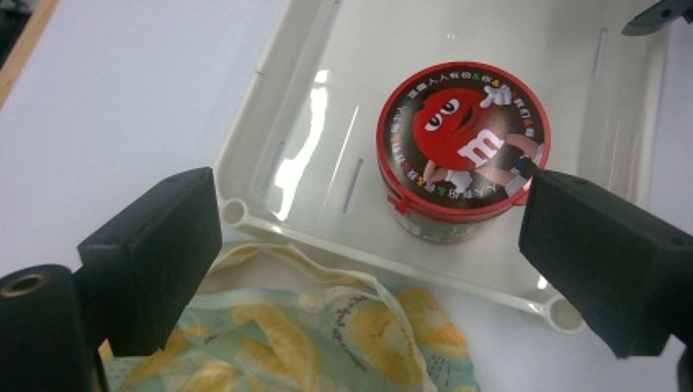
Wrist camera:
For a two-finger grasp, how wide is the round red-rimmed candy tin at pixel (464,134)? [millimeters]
around 66 millimeters
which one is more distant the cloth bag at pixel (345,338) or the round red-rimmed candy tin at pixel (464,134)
the cloth bag
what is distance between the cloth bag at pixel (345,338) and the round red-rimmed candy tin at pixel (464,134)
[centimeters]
around 10.6 centimeters
